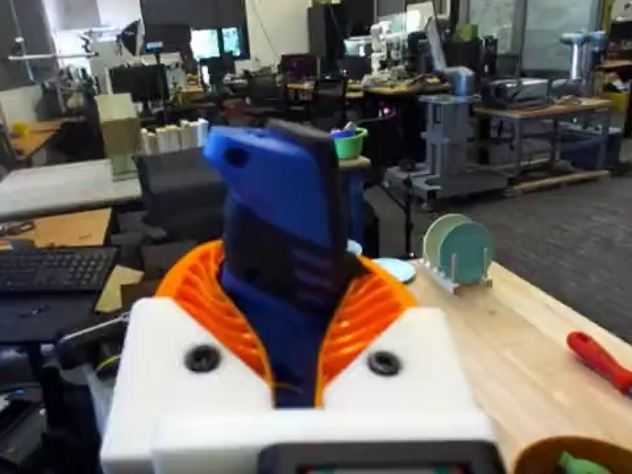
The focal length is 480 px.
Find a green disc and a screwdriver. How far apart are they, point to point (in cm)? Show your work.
Green disc: pixel (468, 238), depth ≈ 88.1 cm
Screwdriver: pixel (626, 379), depth ≈ 60.7 cm
Gap in the image plane ≈ 19.9 cm
Depth gap = 88.1 − 60.7 = 27.4 cm
Total distance = √(gap in the image plane² + depth gap²) = √(19.9² + 27.4²) = 33.9 cm
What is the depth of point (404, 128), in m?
4.544
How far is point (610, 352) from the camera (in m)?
0.688
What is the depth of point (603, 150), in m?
4.132
